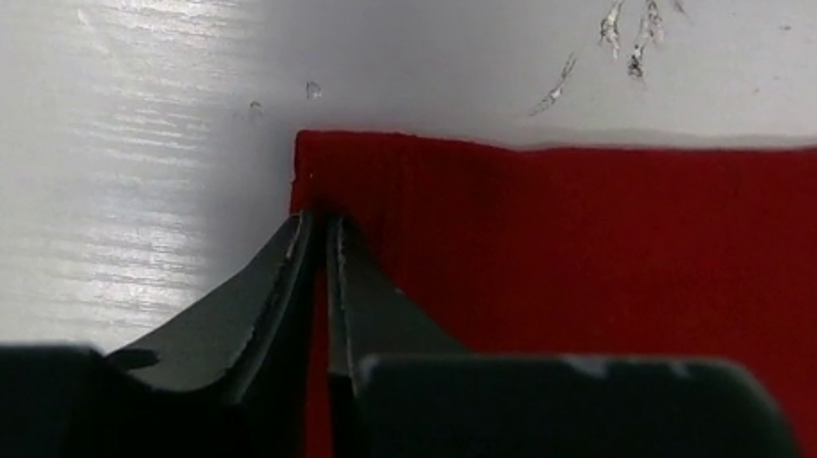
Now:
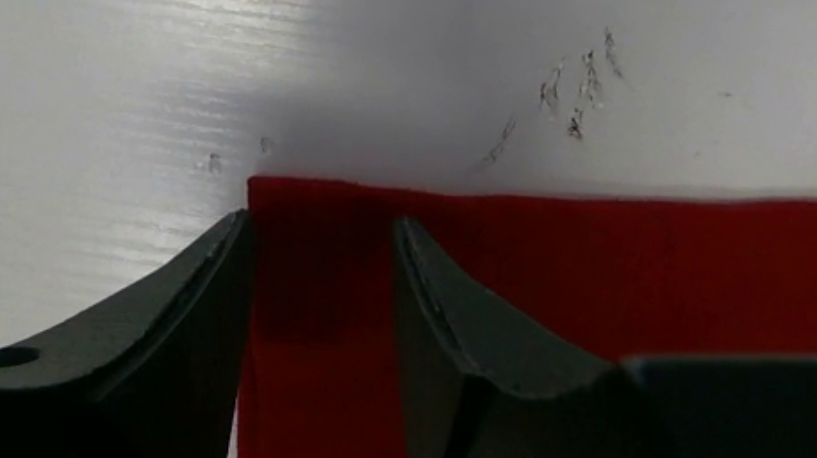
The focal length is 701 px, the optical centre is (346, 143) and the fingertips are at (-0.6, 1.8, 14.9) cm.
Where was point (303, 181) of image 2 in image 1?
[357, 134]
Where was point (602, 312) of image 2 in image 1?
[665, 264]
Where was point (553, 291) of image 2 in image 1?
[616, 243]
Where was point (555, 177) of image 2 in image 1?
[617, 120]
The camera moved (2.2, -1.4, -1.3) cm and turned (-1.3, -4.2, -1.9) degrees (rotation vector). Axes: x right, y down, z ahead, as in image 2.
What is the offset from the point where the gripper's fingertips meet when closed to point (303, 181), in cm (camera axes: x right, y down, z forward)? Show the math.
Match in image 1: (357, 134)
Lens distortion: small
Without the rotation = (357, 134) rotated by (1.3, 4.2, 1.9) degrees = (409, 119)
Shift in x = 409 - 303 = 106 px
Pixels from centre = 409 - 346 = 63 px
Depth = (focal length * move right - pixels from centre * move ahead) / shift = (701 * 2.2 - 63 * (-1.3)) / 106 = (1542.2 - (-81.9)) / 106 = 1624.1 / 106 = 15.3 cm
Right of the camera = (x - centre x) * depth / focal length = (303 - 346) * 15.3 / 701 = -0.9 cm
Down from the camera = (y - centre y) * depth / focal length = (181 - 143) * 15.3 / 701 = 0.8 cm
Offset = (right, down, depth) - fingertips = (-0.9, 0.8, 15.3) - (-0.6, 1.8, 14.9) = (-0.3, -1.0, 0.4) cm
Is that point where the fingertips would close? maybe
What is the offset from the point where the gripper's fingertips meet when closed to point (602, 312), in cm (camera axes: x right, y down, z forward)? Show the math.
Match in image 1: (665, 264)
Lens distortion: small
Without the rotation = (665, 264) rotated by (1.3, 4.2, 1.9) degrees = (724, 264)
Shift in x = 724 - 602 = 122 px
Pixels from centre = 724 - 346 = 378 px
Depth = (focal length * move right - pixels from centre * move ahead) / shift = (701 * 2.2 - 378 * (-1.3)) / 122 = (1542.2 - (-491.4)) / 122 = 2033.6 / 122 = 16.7 cm
Right of the camera = (x - centre x) * depth / focal length = (602 - 346) * 16.7 / 701 = 6.1 cm
Down from the camera = (y - centre y) * depth / focal length = (312 - 143) * 16.7 / 701 = 4.0 cm
Offset = (right, down, depth) - fingertips = (6.1, 4.0, 16.7) - (-0.6, 1.8, 14.9) = (6.7, 2.2, 1.8) cm
Is that point where the fingertips would close? no
